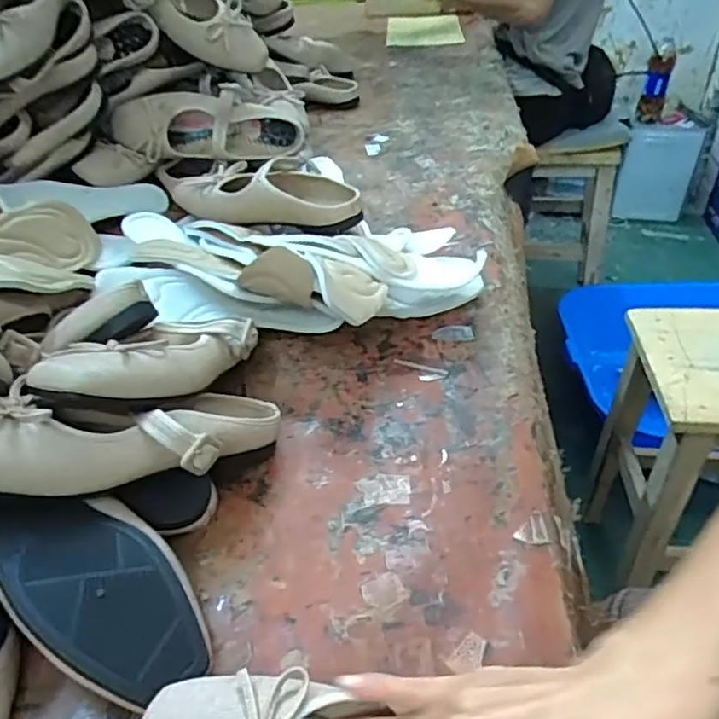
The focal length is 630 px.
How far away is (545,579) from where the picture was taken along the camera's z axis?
1.321 ft

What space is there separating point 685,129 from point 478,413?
196.3 cm

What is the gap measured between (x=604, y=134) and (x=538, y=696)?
1.380 m

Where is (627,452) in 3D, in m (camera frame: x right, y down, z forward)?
(0.445, 0.155, 1.051)

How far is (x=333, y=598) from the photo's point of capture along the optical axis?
39.9 centimetres

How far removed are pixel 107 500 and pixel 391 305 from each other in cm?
32.8

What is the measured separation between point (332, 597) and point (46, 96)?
640mm

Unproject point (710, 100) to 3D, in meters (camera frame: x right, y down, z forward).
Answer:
(1.189, -0.878, 2.136)

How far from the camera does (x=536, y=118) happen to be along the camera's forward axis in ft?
4.298

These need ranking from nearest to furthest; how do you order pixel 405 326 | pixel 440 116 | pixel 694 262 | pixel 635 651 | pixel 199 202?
pixel 635 651 → pixel 405 326 → pixel 199 202 → pixel 440 116 → pixel 694 262

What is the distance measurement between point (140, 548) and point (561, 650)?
253 mm

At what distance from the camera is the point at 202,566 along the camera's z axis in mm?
424

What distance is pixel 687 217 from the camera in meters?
2.134

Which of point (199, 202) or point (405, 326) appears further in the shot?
point (199, 202)

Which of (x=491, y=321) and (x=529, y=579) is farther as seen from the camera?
(x=491, y=321)

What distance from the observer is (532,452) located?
48.3 centimetres

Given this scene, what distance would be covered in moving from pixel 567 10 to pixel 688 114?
1174 mm

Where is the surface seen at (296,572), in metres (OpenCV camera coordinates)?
(-0.041, 0.140, 0.415)

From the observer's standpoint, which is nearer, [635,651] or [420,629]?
[635,651]

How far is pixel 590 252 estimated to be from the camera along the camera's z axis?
1.508 m

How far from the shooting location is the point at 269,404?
0.502m

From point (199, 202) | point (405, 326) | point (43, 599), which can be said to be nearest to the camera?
point (43, 599)

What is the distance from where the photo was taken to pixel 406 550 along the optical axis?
1.383 feet
